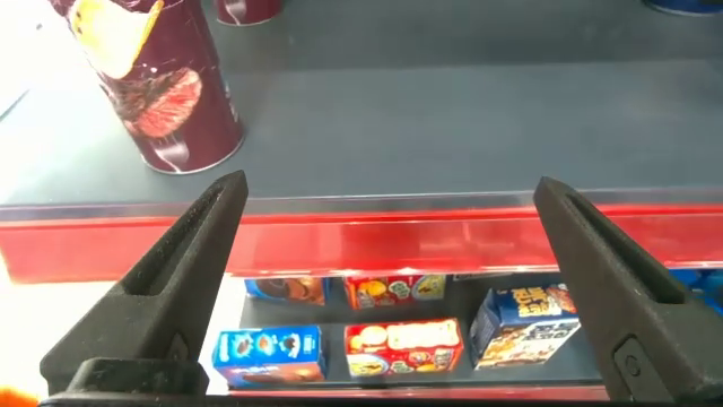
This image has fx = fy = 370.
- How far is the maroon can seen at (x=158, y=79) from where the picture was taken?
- around 0.187 meters
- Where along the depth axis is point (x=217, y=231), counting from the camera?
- around 0.103 meters
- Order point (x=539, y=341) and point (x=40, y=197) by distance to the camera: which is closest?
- point (x=40, y=197)
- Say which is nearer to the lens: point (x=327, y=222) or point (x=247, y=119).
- point (x=327, y=222)
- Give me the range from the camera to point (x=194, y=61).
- around 0.192 meters
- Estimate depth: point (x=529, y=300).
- around 0.438 meters
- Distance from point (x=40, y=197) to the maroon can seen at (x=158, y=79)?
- around 0.117 meters
